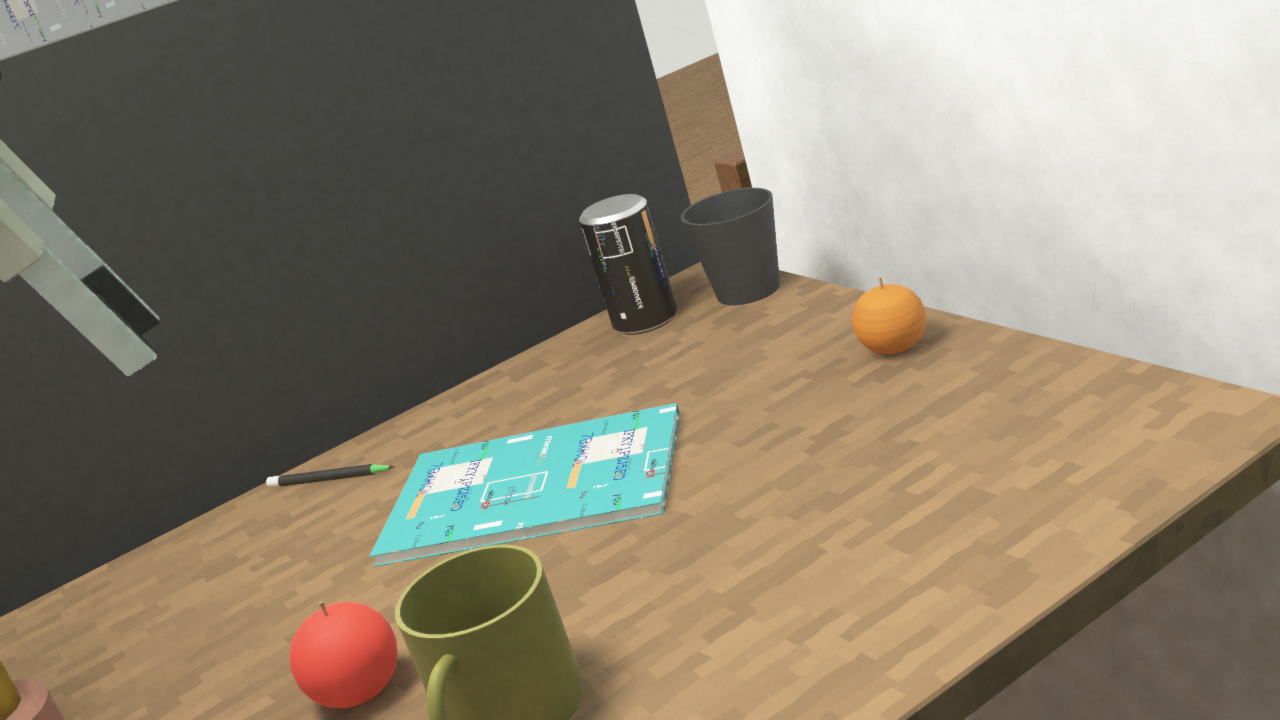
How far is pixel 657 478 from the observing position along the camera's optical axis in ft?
3.341

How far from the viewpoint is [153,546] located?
1.177 meters

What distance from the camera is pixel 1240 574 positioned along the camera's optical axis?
3.669ft

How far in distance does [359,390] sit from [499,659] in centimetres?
59.1

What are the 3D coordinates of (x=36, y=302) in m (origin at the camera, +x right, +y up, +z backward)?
(-0.505, 0.048, -1.138)

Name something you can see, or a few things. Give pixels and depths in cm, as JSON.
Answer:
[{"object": "can", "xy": [628, 264], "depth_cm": 127.2}, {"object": "pen", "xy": [325, 475], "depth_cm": 119.4}]

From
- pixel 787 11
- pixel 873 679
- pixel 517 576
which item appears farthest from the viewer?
pixel 787 11

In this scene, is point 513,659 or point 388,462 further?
point 388,462

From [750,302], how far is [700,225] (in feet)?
0.305

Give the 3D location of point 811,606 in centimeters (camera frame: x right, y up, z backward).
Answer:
(10.6, -15.2, -84.0)

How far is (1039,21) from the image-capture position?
3.398 ft

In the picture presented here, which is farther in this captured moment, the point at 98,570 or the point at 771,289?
the point at 771,289

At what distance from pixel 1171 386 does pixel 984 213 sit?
27.9cm

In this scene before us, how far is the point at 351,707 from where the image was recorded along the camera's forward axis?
878 mm

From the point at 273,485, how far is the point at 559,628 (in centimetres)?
49.8

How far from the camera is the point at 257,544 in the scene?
3.692ft

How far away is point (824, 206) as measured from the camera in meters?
1.375

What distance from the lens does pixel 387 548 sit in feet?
3.397
